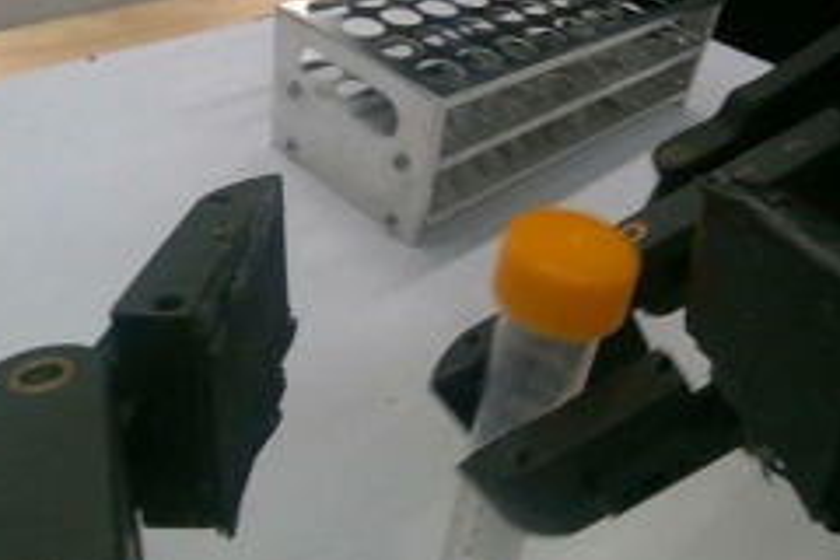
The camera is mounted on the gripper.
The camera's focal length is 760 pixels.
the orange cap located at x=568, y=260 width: 0.021 meters
